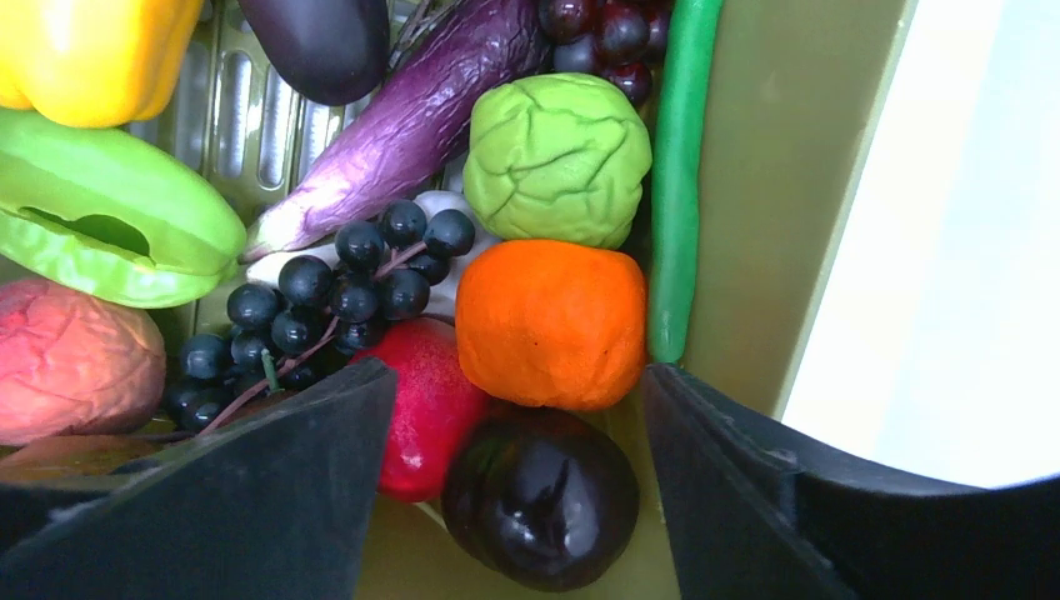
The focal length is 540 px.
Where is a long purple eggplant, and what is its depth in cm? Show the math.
Location: (484, 49)
Edges: (365, 109), (434, 172)
Size in the image = √((434 − 365)² + (172 − 109)²) = 93 px
Actual size ≈ 3.4 cm
Depth = focal length × actual size / size in the image = 540 × 3.4 / 93 = 19.7 cm
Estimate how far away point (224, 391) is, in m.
0.214
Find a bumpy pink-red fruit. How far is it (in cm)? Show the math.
Location: (83, 353)
Edges: (82, 294), (82, 433)
Size in the image = 433 − 294 = 139 px
Actual size ≈ 4.7 cm
Depth = focal length × actual size / size in the image = 540 × 4.7 / 139 = 18.3 cm
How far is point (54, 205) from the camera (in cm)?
17.1
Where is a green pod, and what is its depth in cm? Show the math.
Location: (119, 225)
Edges: (90, 293), (133, 136)
Size in the image = √((133 − 90)² + (293 − 136)²) = 163 px
Actual size ≈ 5.5 cm
Depth = focal length × actual size / size in the image = 540 × 5.5 / 163 = 18.2 cm
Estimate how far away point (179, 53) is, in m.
0.185
